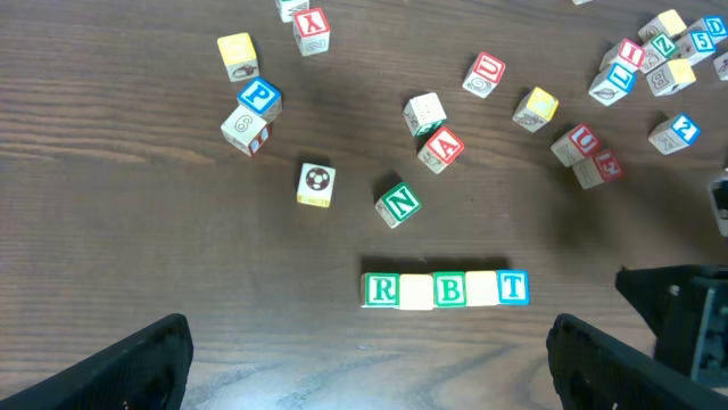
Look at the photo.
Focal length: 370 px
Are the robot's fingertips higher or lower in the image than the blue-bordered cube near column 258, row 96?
The robot's fingertips are lower in the image.

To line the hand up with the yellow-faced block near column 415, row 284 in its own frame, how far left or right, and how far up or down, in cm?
Shift 4.4 cm right and 13.1 cm down.

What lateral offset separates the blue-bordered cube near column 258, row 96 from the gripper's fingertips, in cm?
That's 9.9 cm left.

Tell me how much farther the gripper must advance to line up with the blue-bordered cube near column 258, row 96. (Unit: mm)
About 278 mm, forward only.

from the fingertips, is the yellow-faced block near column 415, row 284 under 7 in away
No

